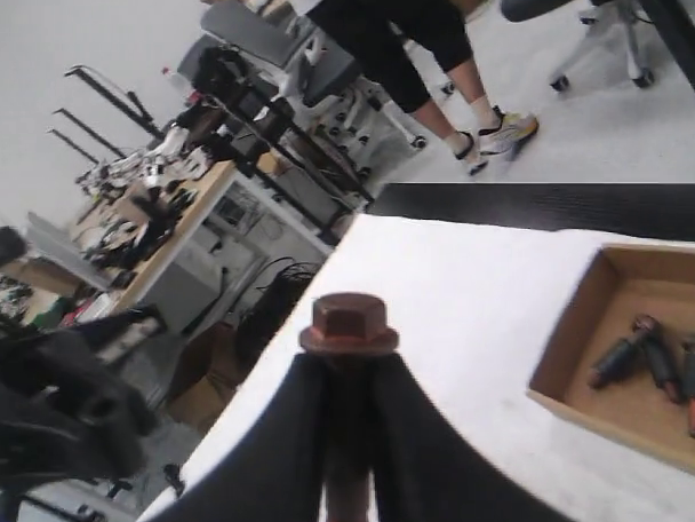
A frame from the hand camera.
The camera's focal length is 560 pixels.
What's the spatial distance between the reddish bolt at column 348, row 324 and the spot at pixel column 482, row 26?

about 322 centimeters

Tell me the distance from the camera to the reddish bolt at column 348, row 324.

about 11 centimeters

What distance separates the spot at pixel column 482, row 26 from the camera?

about 298 centimeters

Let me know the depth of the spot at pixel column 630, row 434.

about 39 centimeters

